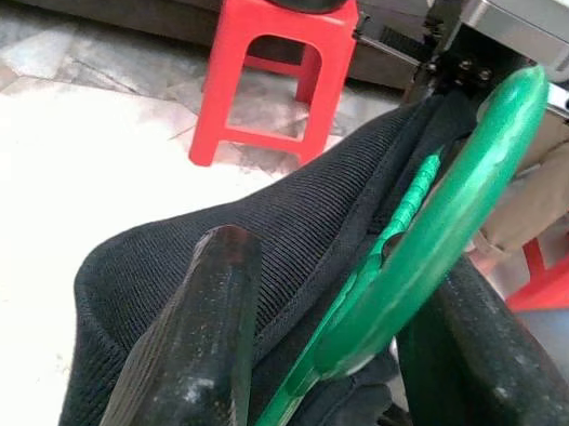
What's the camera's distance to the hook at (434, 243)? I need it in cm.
The hook at (434, 243) sits about 6.2 cm away.
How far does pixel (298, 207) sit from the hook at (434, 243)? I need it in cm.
Just about 6.3 cm.
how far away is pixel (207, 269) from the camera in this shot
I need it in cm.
Pixel (207, 269) sits about 7.5 cm away.
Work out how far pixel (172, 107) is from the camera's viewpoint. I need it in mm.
Somewhere near 1139 mm.
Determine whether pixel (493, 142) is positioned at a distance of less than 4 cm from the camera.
No.
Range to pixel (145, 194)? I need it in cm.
Pixel (145, 194) sits about 95.8 cm away.
